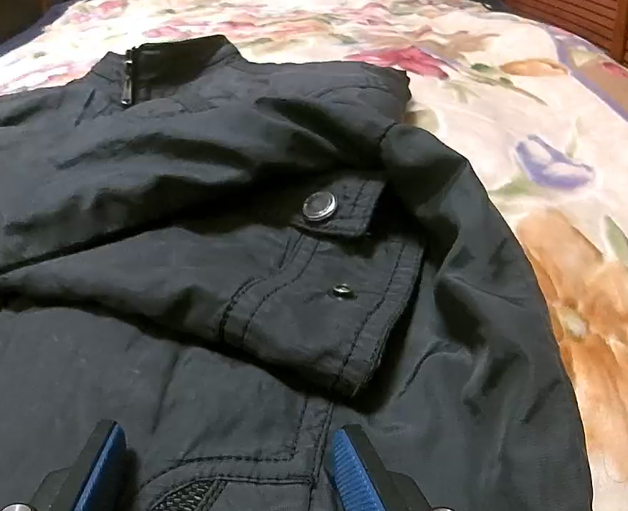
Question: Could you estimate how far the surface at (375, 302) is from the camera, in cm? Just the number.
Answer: 14.9

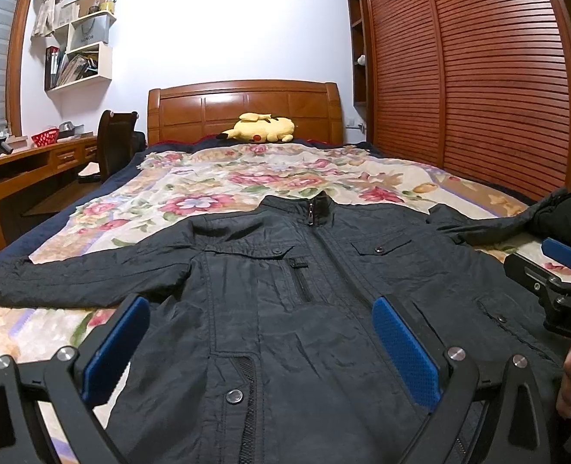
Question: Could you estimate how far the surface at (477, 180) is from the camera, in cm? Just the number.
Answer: 85.5

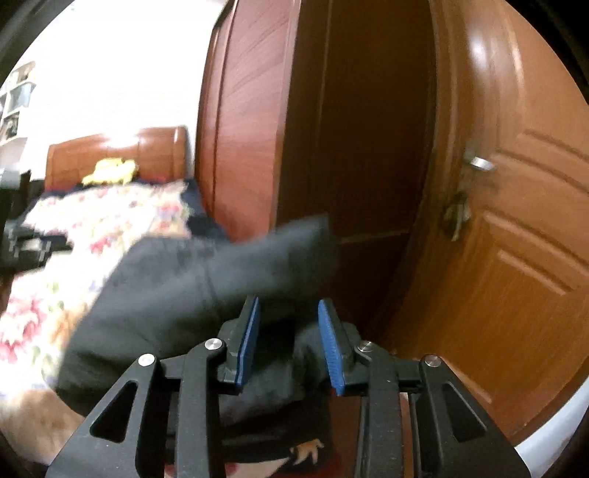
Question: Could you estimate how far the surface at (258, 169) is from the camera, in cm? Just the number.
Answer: 52.3

